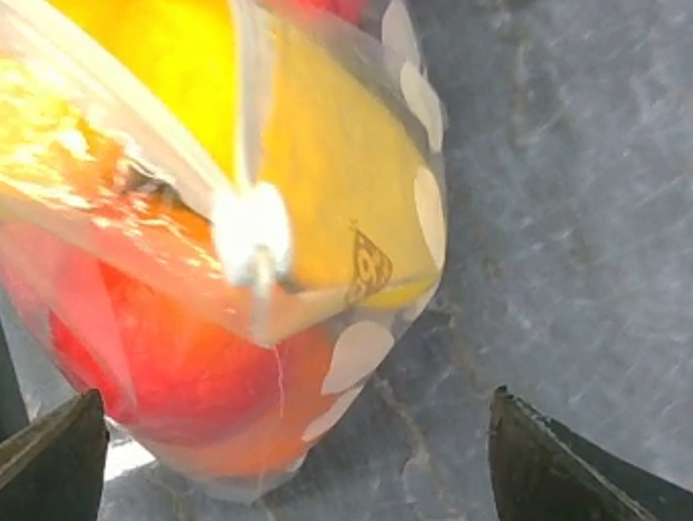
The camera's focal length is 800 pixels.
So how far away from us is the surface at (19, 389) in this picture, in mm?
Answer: 326 millimeters
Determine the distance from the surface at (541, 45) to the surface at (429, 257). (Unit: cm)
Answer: 18.3 centimeters
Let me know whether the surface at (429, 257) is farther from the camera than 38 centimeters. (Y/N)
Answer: N
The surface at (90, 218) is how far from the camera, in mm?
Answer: 150 millimeters
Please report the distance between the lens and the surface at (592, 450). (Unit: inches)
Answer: 4.6 inches
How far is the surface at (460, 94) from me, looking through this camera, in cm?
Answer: 36.5 centimeters
